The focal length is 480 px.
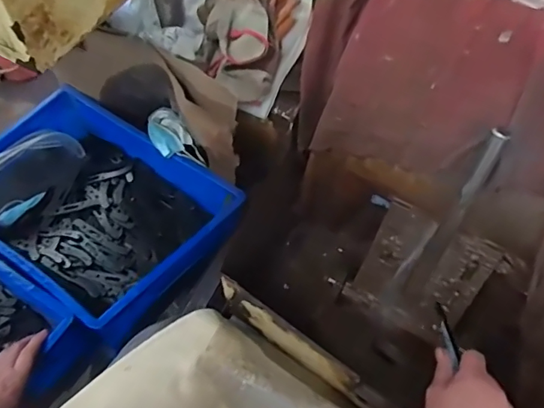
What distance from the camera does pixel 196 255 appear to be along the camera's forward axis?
0.736 metres

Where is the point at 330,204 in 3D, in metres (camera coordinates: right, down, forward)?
(0.100, 0.000, 0.822)

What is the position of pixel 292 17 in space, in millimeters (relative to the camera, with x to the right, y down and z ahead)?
(30, -283, 720)

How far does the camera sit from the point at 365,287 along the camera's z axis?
0.723m

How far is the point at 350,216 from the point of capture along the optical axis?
2.705ft

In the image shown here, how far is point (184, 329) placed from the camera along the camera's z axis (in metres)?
0.550

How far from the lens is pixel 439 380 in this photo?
509mm

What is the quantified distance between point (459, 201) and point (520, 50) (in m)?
0.173

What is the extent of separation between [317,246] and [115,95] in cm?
42.7

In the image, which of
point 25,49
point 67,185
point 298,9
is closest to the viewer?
point 25,49

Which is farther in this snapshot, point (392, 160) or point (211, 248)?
point (211, 248)

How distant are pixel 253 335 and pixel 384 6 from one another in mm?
455

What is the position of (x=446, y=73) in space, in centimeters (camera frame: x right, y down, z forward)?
(19.4, -14.5, 53.7)

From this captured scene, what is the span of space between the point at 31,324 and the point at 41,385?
19.5 cm

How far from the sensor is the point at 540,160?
514mm

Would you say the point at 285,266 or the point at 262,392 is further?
the point at 285,266

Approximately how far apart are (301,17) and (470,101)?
312 millimetres

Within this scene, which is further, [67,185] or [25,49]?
[67,185]

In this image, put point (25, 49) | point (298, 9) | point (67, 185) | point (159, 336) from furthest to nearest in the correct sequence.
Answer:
1. point (67, 185)
2. point (298, 9)
3. point (159, 336)
4. point (25, 49)

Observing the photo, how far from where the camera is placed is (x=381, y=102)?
22.39 inches

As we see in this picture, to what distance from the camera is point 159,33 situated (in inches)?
26.05

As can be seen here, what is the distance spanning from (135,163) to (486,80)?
0.593 metres

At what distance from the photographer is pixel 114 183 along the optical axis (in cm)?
85.2
